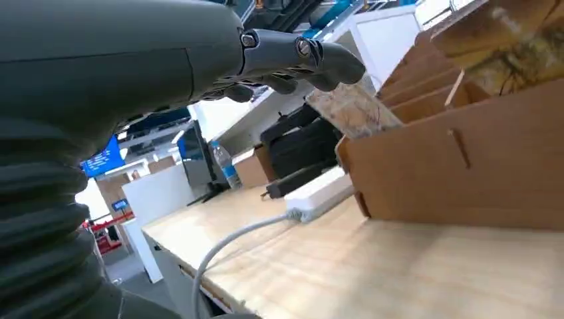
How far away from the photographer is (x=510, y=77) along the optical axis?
13.5 cm

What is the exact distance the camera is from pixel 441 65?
25.7cm

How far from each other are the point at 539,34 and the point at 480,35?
0.020 meters

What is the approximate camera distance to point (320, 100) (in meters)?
0.229

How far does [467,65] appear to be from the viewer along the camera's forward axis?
0.139m

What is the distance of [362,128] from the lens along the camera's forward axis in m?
0.227

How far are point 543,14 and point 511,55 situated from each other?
0.064ft

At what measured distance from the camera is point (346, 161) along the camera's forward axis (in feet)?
0.837

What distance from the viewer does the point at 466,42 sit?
0.130 metres

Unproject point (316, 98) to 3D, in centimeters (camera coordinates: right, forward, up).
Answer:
(2.9, 23.2, 5.0)

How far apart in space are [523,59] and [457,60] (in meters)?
0.025

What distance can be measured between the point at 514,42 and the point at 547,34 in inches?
0.40

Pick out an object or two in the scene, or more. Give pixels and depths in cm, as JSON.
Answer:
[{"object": "card", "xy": [353, 109], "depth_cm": 21.5}]

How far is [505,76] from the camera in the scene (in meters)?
0.136

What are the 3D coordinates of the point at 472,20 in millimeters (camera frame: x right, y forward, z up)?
(81, 121, 59)
